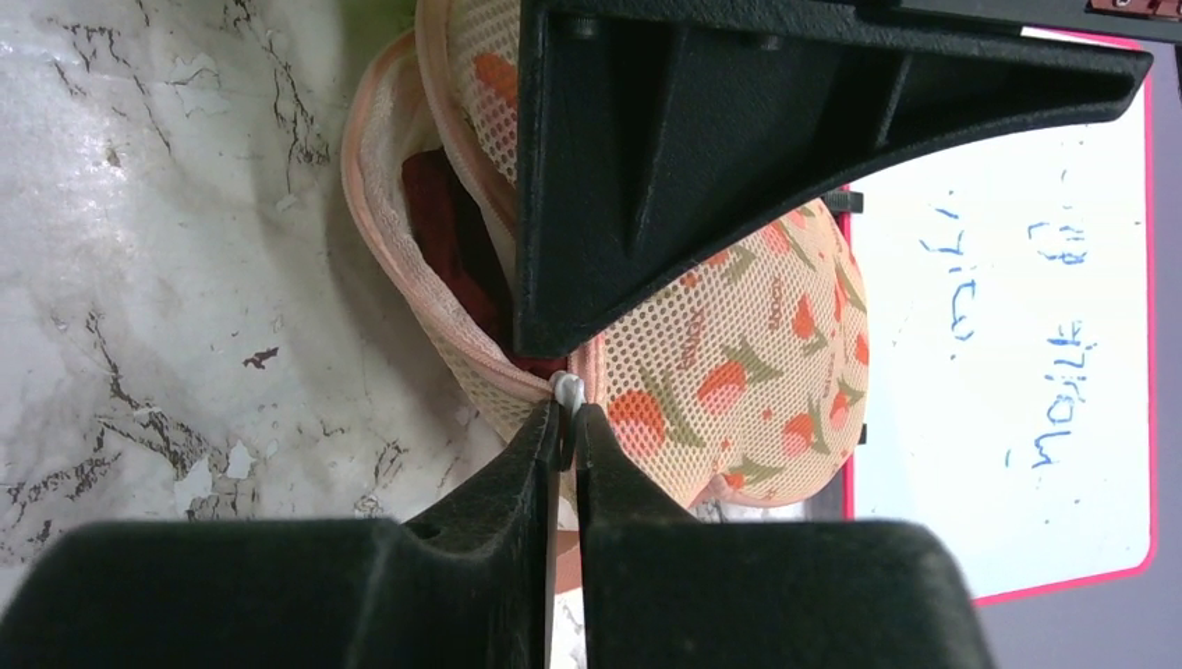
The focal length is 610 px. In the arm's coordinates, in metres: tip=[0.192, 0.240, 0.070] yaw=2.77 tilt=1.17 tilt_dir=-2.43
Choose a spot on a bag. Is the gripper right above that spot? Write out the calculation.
Bag: at (724, 372)
Going straight down, the gripper lands at: (490, 410)
Gap right in the image: about 0.079 m
Gap up in the image: about 0.012 m
Image right, in the arm's axes = (cos(yaw), sin(yaw)) = (cos(2.77), sin(2.77)) = (-0.932, 0.363)
Image up, in the arm's axes = (-sin(yaw), cos(yaw)) = (-0.363, -0.932)
Move = gap right * image right + gap up * image up = 0.079 * (-0.932, 0.363) + 0.012 * (-0.363, -0.932) = (-0.078, 0.017) m
New position = tip + move = (0.192, 0.240) + (-0.078, 0.017) = (0.114, 0.257) m
Length of the move = sqrt((-0.078)^2 + 0.017^2) = 0.080 m
Lined up (within 0.02 m)? 0.080 >= 0.02, so no
